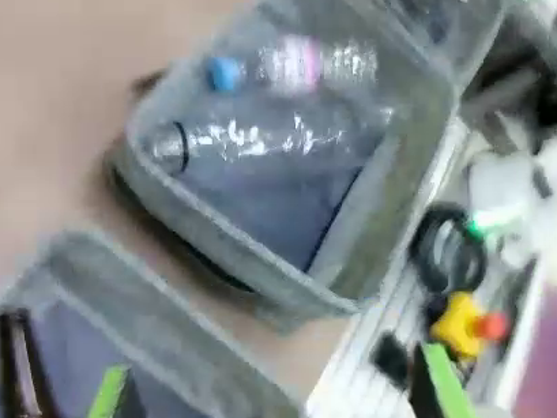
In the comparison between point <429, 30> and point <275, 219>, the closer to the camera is point <275, 219>.
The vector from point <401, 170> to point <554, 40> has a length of 1.546 m.
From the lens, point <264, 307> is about 0.432 m away.
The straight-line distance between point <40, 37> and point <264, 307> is 0.318 m.
